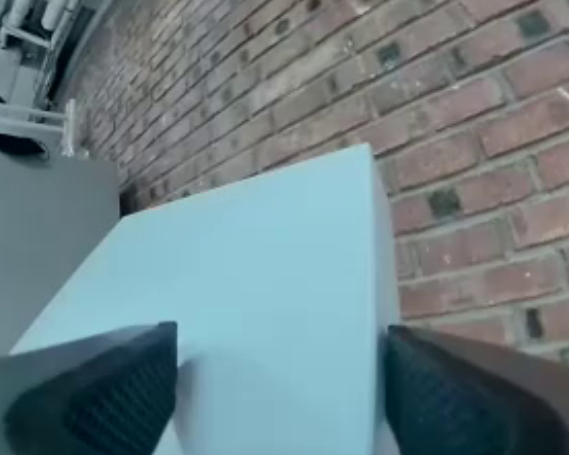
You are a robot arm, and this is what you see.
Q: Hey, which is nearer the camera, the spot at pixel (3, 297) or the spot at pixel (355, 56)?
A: the spot at pixel (355, 56)
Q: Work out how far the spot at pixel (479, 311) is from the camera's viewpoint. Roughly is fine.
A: approx. 368 mm
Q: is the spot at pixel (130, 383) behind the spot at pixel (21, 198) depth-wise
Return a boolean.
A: false
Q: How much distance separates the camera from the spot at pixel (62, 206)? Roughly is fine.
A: approx. 722 mm
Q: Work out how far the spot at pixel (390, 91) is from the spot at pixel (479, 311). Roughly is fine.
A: approx. 333 mm
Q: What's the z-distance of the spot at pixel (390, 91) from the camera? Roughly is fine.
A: approx. 426 mm
